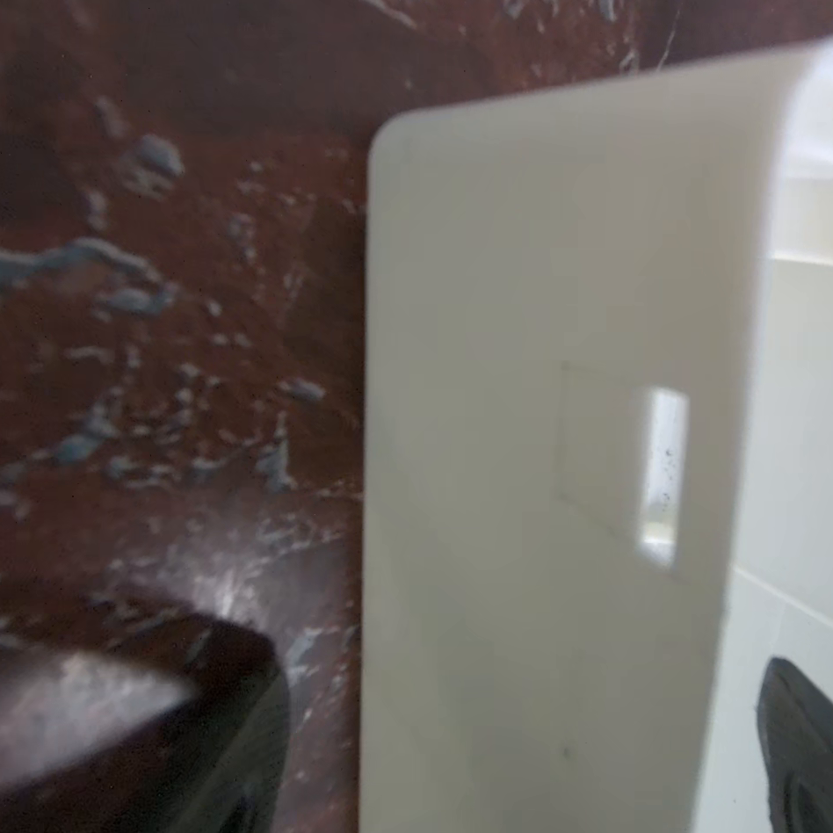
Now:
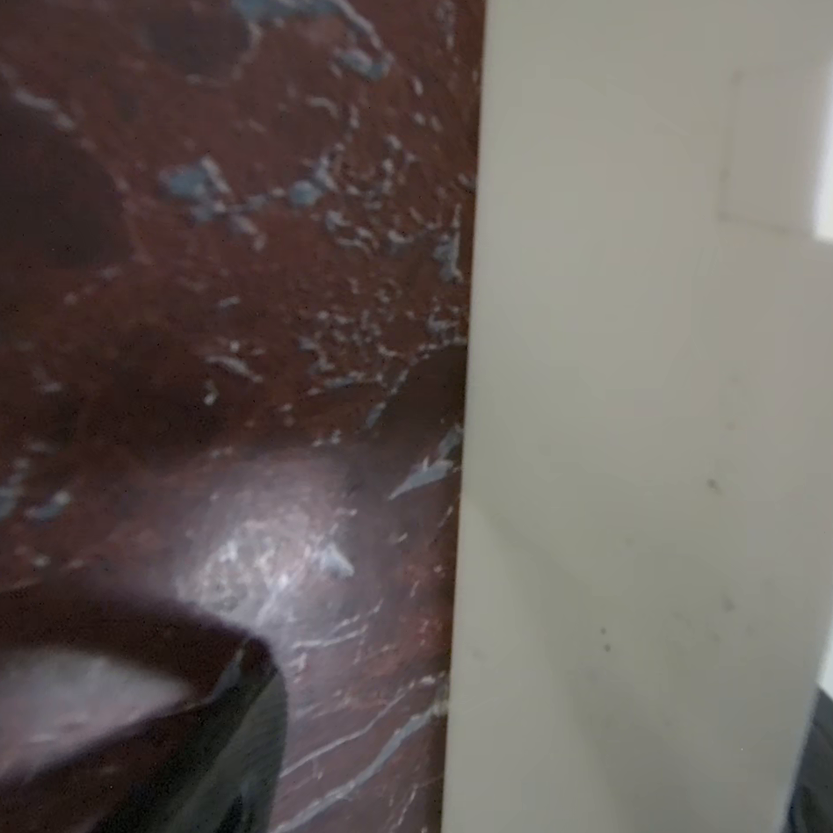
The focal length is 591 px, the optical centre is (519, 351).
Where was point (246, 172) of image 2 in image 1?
out of view
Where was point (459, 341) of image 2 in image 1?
[300, 546]
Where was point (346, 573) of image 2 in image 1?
hidden
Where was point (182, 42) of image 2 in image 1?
out of view
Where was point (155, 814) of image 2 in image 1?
on the gripper
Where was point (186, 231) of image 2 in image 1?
out of view
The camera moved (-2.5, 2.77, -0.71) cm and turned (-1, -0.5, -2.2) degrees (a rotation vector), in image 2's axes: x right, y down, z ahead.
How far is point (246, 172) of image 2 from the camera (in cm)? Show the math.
In image 1: out of view, so can't triangulate
Depth ≈ 7.5 cm
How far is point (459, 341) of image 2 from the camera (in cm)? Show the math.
In image 1: (300, 546)
Lens distortion: small, but non-square pixels can throw off triangulation
Depth ≈ 10.2 cm
